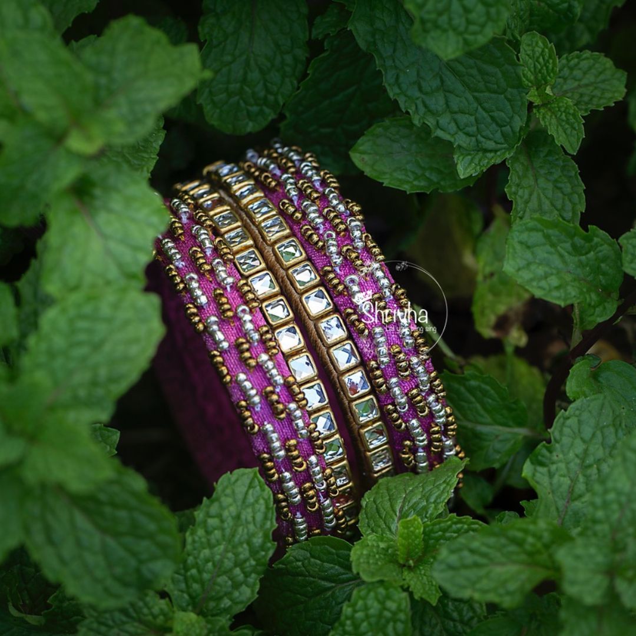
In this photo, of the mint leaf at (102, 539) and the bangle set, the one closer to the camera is the mint leaf.
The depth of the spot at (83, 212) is 0.17 m.
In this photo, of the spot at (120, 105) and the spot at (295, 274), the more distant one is the spot at (295, 274).
